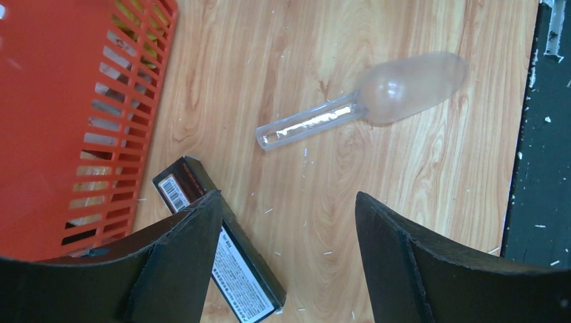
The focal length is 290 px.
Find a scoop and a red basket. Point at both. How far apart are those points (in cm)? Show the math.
Scoop: pixel (407, 84), depth ≈ 31.3 cm
Red basket: pixel (86, 48), depth ≈ 23.4 cm
Gap across the image ≈ 29.3 cm
Depth gap = 31.3 - 23.4 = 7.9 cm
Total distance = √(gap across the image² + depth gap²) = √(29.3² + 7.9²) = 30.3 cm
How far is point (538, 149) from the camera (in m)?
0.29
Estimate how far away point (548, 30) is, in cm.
29.2
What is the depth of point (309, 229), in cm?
32.4
